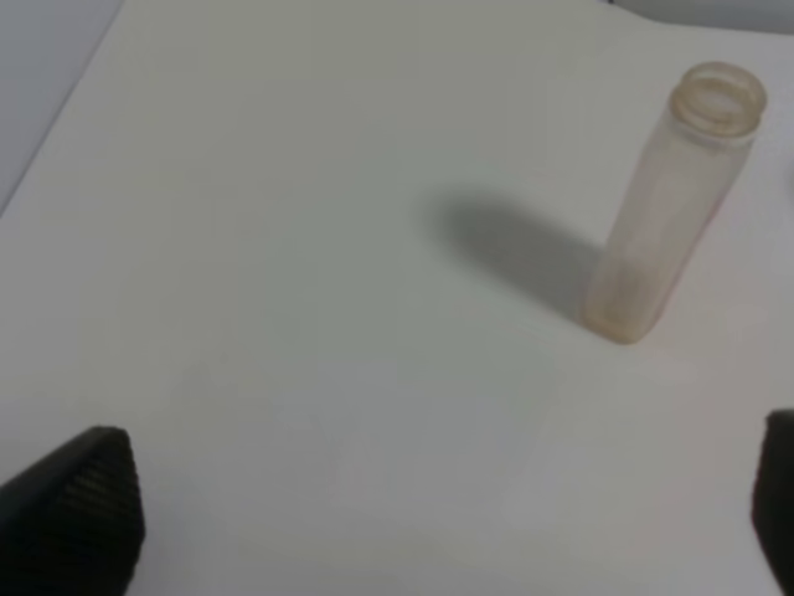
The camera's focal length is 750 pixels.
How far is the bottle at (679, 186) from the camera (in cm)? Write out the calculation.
Real span ≈ 13.8 cm
Edges: (606, 336), (738, 66)
Span in pixels = √((738 − 606)² + (336 − 66)²) = 301 px
Depth = focal length × real span ÷ span in pixels = 750 × 13.8 ÷ 301 = 34.4 cm
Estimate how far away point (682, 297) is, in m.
0.395
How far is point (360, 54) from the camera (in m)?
0.527
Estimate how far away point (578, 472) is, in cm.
32.6
